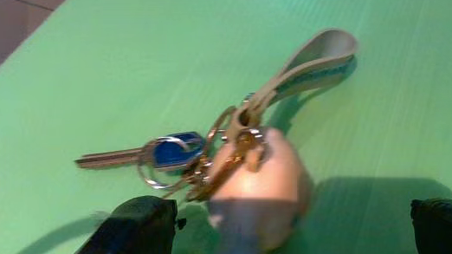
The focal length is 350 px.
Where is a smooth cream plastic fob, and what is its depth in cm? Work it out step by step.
Location: (255, 210)
Opposite edges: (214, 194), (289, 235)
Size in pixels = sqrt((289 - 214)**2 + (235 - 194)**2) = 85 px
Physical size ~ 2.4 cm
Distance from the camera = focal length * physical size / size in pixels = 350 * 2.4 / 85 = 9.9 cm
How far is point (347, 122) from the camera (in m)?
0.130
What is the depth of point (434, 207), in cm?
9.1
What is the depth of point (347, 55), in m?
0.134
